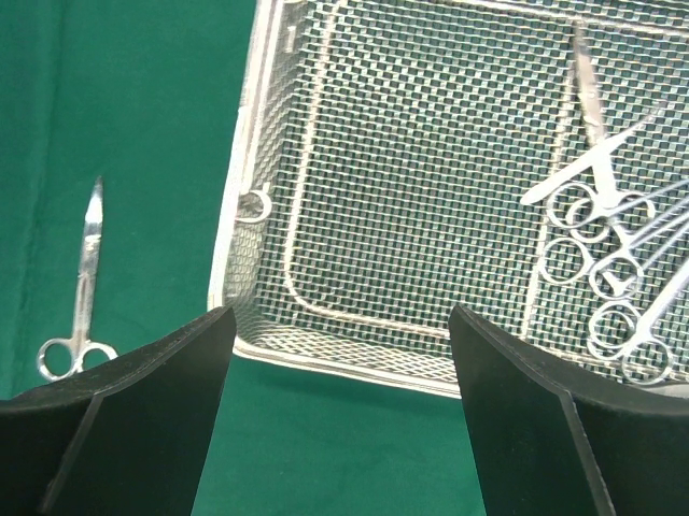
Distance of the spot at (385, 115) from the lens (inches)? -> roughly 10.6 inches
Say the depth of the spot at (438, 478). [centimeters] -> roughly 26.7 centimeters
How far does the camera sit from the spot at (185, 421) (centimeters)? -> roughly 10.5 centimeters
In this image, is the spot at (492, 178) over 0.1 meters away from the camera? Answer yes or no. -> yes
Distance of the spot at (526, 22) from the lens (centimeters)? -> roughly 26.4 centimeters
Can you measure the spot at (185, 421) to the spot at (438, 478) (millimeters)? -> roughly 213 millimeters
